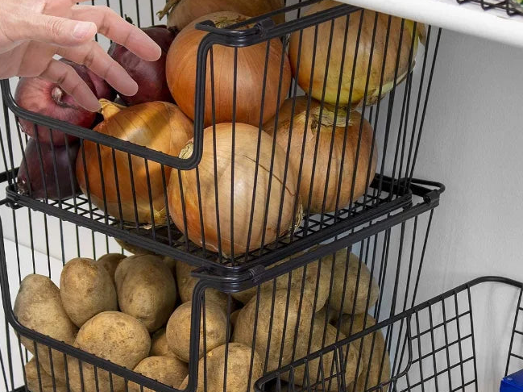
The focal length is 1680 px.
distance from the yellow onion at (234, 192) to the stacked wire basket at (227, 255) (metres): 0.05
the black wire basket at (226, 156) distance from lens (metres): 1.15
3D dist the red onion at (57, 104) to the brown potato at (44, 320) (metres): 0.18
